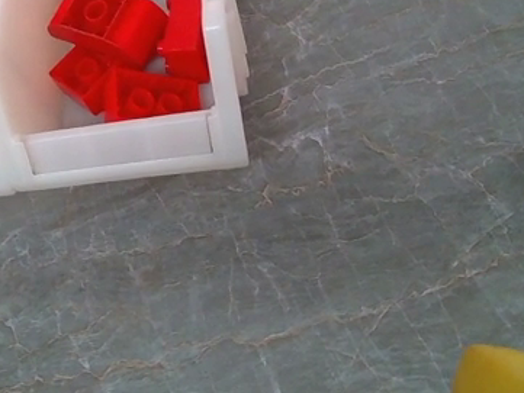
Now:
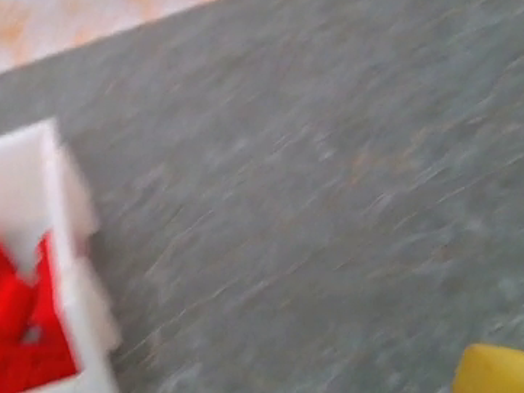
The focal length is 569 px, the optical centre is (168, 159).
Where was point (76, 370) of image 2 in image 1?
[200, 107]
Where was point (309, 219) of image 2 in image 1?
out of view
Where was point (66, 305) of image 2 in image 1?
[210, 30]
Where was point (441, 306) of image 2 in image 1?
out of view
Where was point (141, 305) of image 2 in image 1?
[275, 57]
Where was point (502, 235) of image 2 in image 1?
out of view
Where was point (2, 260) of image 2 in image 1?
out of view
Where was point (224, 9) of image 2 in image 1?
out of view
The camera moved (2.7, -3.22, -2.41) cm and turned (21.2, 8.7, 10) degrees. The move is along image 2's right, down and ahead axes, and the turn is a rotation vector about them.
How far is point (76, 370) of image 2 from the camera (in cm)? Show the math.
Same point in image 1: (200, 107)
Lens distortion: small
Corrected for the turn = (200, 107) rotated by (-21.2, -8.7, -10) degrees = (122, 324)
Parallax in x = 122 - 76 = 46 px
Pixels from centre = 122 - 168 = -46 px
Depth = (focal length * move right - pixels from centre * move ahead) / parallax = (569 * 2.7 - (-46) * (-2.41)) / 46 = (1536.3 - 110.86) / 46 = 1425.44 / 46 = 31.0 cm
